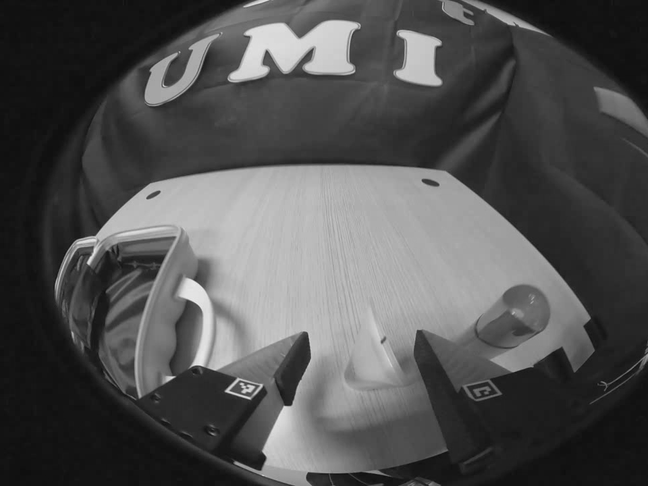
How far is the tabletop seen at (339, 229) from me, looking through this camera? 348 mm
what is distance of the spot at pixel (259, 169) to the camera 598 mm
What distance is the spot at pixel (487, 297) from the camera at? 231 mm
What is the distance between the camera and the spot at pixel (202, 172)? 596 mm
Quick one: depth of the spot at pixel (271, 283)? 262 mm
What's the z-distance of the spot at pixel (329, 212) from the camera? 391 mm
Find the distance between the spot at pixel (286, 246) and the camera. 317 mm
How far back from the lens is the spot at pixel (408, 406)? 135 mm
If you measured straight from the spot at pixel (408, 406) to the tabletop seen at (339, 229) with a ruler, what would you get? 296 mm
